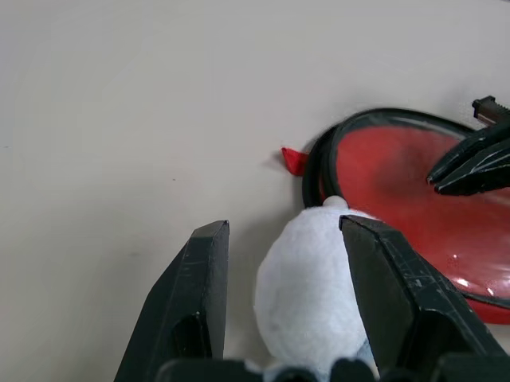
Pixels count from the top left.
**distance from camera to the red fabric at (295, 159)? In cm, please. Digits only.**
24.0

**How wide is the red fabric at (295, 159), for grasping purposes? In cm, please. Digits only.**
1.7

